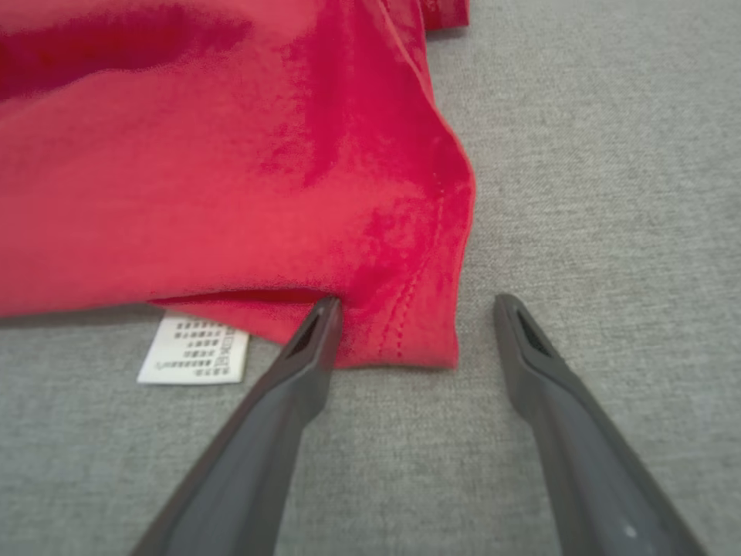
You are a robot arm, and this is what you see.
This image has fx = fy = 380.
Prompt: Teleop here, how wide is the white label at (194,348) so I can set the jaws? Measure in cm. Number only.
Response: 1.8

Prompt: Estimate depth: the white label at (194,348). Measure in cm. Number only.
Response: 10.1

